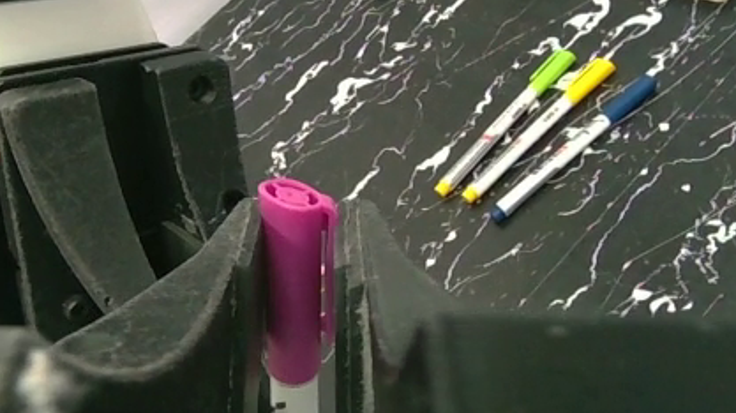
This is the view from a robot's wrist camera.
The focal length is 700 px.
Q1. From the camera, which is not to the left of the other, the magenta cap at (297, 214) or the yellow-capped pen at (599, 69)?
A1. the yellow-capped pen

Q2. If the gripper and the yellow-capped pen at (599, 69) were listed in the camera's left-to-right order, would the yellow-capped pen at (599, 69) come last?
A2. yes

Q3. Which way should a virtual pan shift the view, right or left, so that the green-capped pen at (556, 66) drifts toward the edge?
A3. left

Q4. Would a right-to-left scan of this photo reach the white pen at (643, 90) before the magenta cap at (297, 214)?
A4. yes

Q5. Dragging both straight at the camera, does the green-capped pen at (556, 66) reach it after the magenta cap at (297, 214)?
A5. yes

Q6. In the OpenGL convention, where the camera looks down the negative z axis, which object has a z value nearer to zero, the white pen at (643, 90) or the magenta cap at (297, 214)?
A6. the magenta cap

